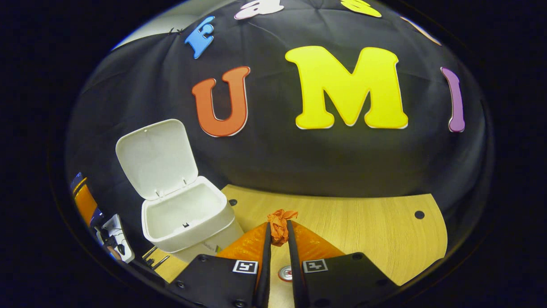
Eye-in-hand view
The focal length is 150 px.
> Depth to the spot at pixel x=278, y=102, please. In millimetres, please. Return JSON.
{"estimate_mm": 424}
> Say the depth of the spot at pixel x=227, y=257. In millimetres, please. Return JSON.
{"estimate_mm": 68}
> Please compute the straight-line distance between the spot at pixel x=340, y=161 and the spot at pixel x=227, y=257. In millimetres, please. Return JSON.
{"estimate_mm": 441}
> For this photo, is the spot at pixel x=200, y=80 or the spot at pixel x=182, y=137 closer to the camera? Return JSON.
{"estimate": "spot at pixel x=182, y=137"}
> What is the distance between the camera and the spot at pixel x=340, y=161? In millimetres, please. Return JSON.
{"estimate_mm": 427}
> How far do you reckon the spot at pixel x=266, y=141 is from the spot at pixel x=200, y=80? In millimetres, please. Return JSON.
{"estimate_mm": 407}
